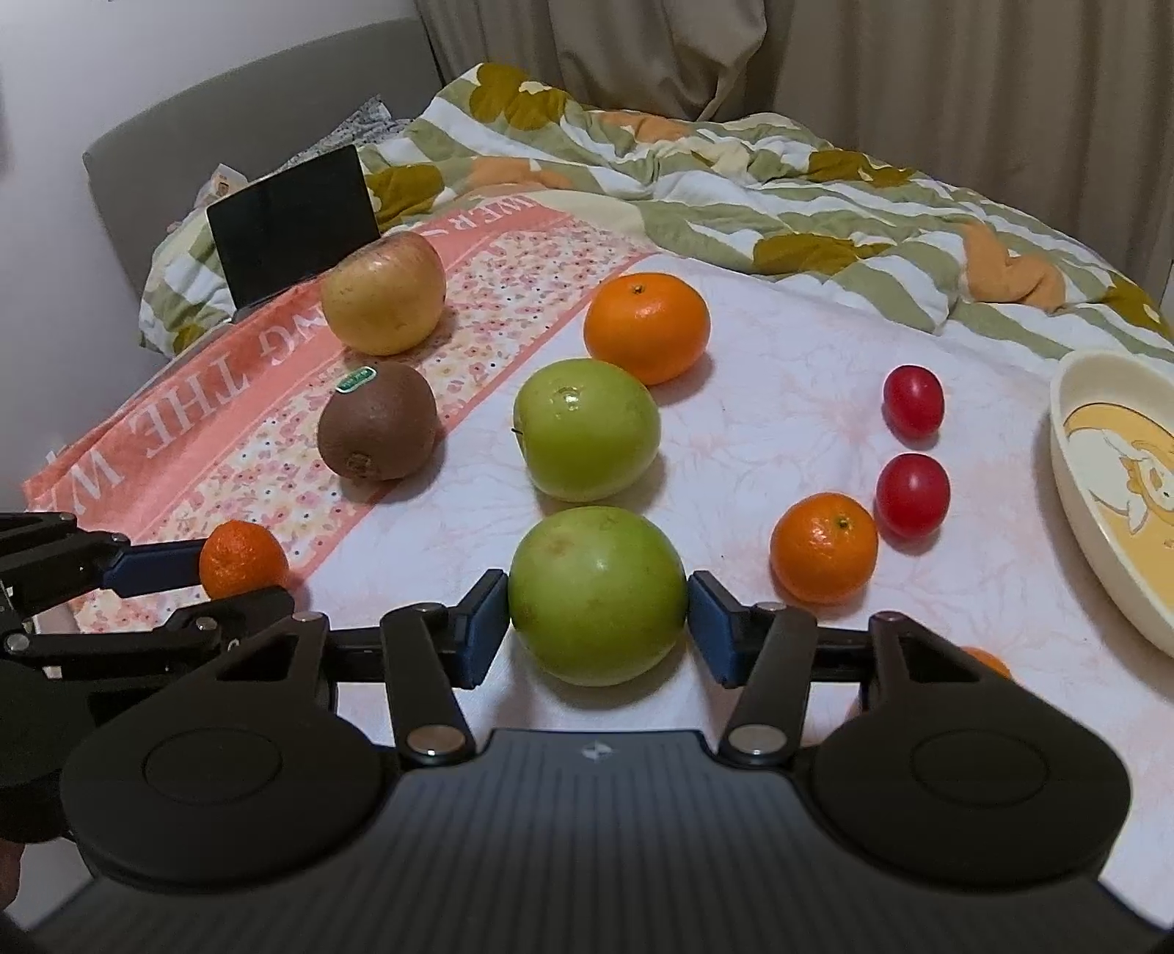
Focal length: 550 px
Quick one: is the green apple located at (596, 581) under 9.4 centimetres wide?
yes
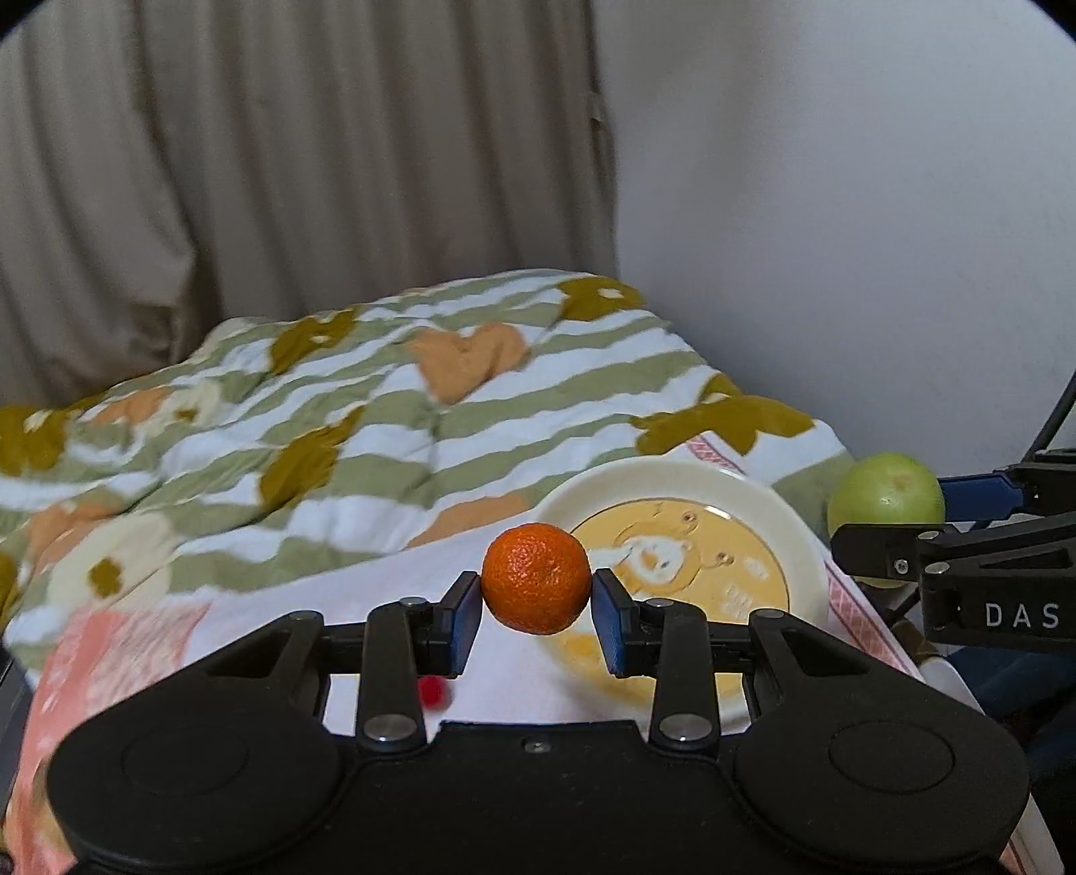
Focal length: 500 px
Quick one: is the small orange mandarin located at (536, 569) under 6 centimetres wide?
yes
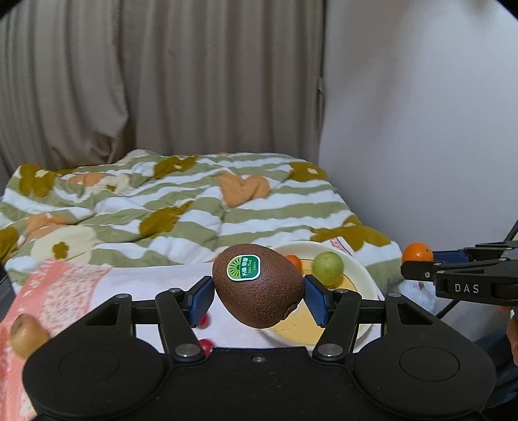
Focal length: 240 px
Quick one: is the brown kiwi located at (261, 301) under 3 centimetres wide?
no
